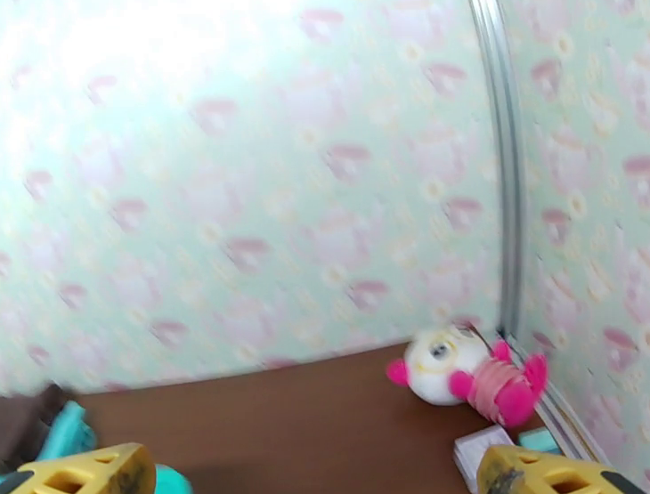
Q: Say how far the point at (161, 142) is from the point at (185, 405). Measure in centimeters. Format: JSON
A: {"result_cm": 38.3}
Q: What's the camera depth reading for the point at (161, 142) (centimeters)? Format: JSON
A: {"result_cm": 46.6}
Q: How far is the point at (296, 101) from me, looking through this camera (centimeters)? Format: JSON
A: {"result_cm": 46.8}
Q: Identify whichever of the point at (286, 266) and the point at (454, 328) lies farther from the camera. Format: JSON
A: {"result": "point at (286, 266)"}
